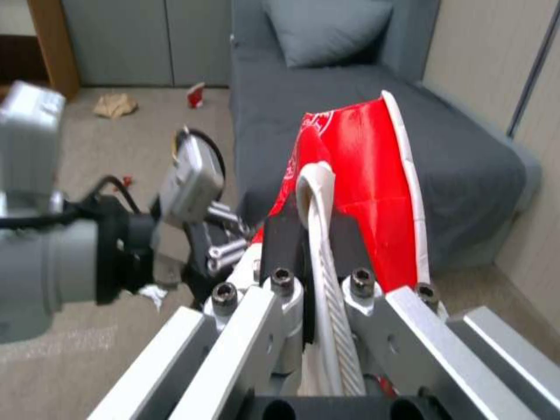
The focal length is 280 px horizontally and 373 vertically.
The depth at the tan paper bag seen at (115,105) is 1.5 metres.
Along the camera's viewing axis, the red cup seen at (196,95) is 1.7 metres out.
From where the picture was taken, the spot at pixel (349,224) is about 0.1 metres away.
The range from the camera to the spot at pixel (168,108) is 1.7 metres.
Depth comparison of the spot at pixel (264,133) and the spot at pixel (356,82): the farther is the spot at pixel (356,82).
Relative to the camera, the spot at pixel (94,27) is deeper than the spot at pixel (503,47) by 0.8 metres.
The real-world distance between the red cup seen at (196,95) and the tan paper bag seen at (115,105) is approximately 0.4 metres.
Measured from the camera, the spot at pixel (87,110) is 1.6 metres away.
